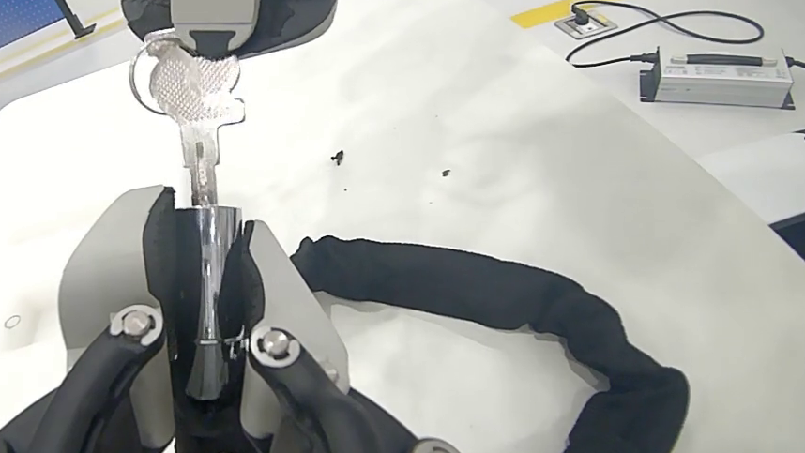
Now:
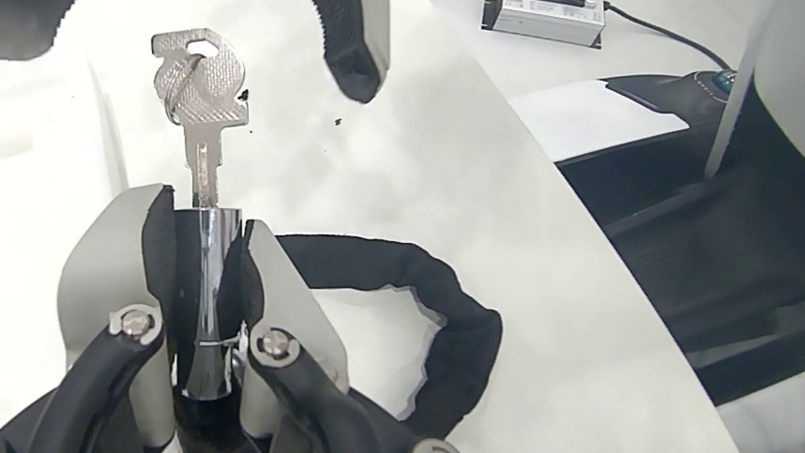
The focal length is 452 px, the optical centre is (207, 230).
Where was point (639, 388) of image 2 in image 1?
out of view
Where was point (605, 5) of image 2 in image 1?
[788, 60]
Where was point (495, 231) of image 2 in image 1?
[668, 277]
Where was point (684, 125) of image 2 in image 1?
out of view
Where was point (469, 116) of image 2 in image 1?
[614, 151]
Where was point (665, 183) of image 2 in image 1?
out of view
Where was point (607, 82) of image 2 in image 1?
out of view
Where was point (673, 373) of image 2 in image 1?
out of view
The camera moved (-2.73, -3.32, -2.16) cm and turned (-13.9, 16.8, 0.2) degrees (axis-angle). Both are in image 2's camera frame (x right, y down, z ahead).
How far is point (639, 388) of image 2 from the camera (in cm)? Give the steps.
Same point in image 1: out of view, so can't triangulate
Estimated depth ≈ 21.4 cm
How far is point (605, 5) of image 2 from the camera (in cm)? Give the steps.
Same point in image 1: (788, 60)
Lens distortion: too large to triangulate
Estimated depth ≈ 111.8 cm
